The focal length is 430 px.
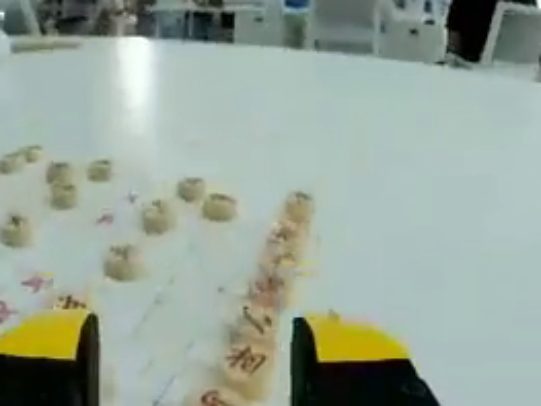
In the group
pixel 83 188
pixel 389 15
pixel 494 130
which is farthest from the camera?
pixel 389 15

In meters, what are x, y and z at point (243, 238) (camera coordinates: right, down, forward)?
(-0.019, 0.026, 0.321)

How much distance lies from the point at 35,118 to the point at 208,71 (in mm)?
417

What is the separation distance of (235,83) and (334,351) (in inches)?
27.85

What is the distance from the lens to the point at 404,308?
0.852ft

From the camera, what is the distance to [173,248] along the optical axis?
30.1cm

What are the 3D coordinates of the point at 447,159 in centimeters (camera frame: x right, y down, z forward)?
(20.8, -4.2, 47.9)

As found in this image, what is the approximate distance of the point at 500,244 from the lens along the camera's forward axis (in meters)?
0.323

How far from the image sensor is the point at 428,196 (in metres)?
0.393

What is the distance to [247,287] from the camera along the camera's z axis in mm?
273

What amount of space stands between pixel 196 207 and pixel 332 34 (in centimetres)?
259.0

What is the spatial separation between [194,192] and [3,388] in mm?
298

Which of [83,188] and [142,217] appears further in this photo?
[83,188]

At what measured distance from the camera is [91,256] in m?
0.280

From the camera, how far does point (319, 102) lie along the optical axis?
26.26 inches

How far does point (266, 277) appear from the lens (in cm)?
27.6

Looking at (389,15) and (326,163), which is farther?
(389,15)

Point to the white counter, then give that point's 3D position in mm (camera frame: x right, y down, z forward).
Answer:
(515, 235), at (211, 38, 333)
